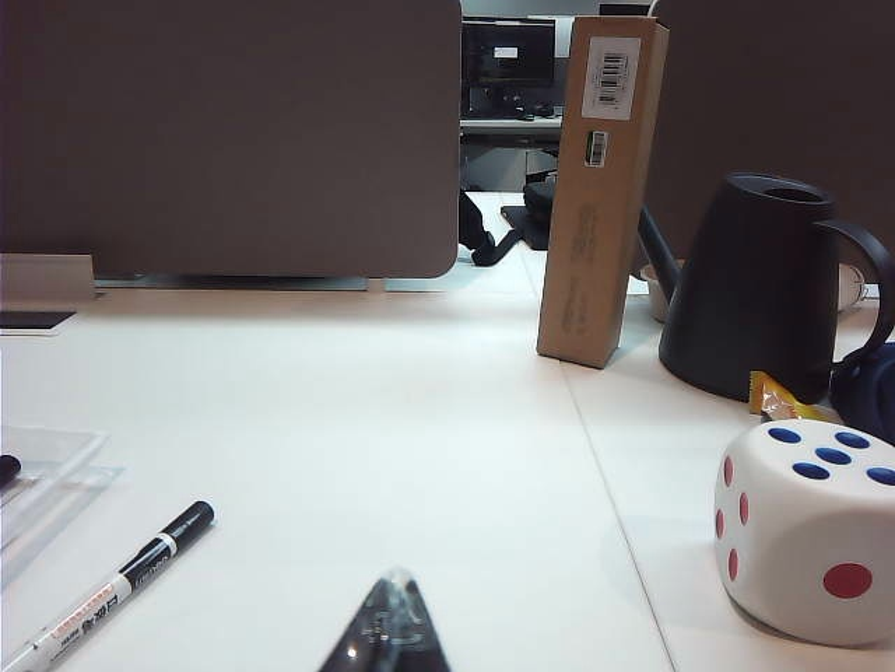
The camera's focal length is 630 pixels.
> Compute the depth of the large die seen at x=811, y=525 in camera coordinates. No need to be exact. Tell me briefly.
Close to 11 in.
> quick check: the large die seen at x=811, y=525 left or right of the tool tip
Tell me briefly.
Right, judging by the image.
